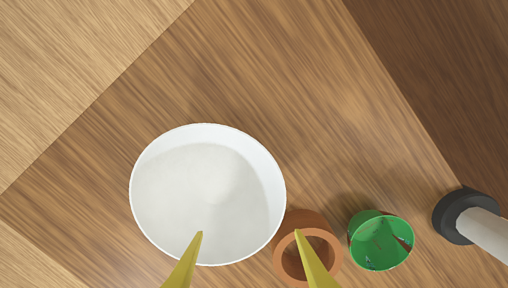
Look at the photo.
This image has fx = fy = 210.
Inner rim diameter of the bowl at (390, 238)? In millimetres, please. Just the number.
88

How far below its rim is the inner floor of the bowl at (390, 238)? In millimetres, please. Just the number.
41

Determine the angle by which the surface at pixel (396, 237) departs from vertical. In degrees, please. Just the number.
24

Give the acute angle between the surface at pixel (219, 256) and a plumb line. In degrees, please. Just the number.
14

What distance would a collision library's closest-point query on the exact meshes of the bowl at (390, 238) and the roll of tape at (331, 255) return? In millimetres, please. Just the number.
10

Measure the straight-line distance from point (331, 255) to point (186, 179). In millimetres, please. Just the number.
239

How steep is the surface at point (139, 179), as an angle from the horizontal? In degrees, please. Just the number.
74

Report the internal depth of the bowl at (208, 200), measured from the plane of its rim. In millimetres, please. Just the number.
72

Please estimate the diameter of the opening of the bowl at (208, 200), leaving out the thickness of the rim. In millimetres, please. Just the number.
173

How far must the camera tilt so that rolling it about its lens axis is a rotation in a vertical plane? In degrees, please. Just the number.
76

